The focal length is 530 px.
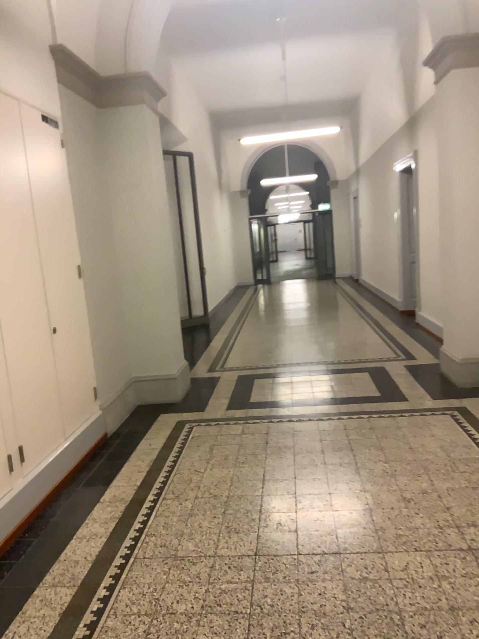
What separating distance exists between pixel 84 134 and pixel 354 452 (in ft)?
10.7

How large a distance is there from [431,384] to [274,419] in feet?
5.12

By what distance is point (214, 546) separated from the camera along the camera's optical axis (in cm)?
266

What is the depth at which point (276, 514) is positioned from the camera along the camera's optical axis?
2.92m

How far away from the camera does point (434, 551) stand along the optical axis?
2494 mm

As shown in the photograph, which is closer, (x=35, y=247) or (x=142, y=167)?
(x=35, y=247)

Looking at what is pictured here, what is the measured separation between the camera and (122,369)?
4973 mm

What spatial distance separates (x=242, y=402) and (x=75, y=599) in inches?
107

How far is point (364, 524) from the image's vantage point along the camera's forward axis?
2762 mm

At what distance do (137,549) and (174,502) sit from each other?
1.59 ft

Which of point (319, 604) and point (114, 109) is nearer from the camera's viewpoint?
point (319, 604)

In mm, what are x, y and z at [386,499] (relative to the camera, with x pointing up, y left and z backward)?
(-1048, -832, -2998)

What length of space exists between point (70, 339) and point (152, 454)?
102cm

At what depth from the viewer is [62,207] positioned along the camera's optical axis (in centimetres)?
380

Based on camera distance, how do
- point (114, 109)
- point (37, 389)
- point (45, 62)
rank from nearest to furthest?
point (37, 389) → point (45, 62) → point (114, 109)

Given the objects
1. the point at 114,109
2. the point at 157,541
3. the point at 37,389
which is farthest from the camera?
the point at 114,109

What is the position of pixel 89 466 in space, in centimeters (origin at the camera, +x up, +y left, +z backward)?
(-108, 104, -374)

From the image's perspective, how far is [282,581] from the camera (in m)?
2.36

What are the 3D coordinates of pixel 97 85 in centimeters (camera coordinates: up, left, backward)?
(198, 123, -464)

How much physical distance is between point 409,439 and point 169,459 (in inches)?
67.1

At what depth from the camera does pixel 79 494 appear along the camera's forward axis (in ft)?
10.9

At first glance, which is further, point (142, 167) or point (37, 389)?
point (142, 167)

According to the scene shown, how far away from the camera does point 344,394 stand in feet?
16.0
